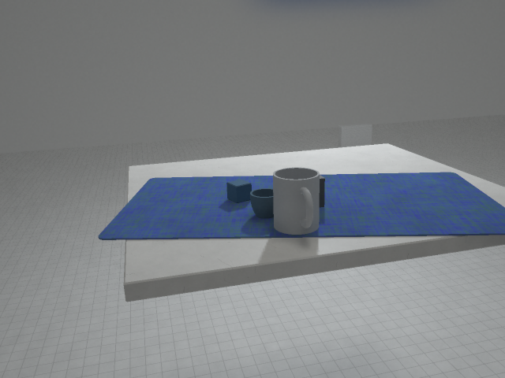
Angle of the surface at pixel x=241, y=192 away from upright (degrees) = 0
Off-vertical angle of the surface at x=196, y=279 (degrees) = 0
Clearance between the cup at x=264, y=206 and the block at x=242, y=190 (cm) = 6
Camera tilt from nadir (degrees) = 72
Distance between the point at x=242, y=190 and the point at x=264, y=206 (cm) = 10
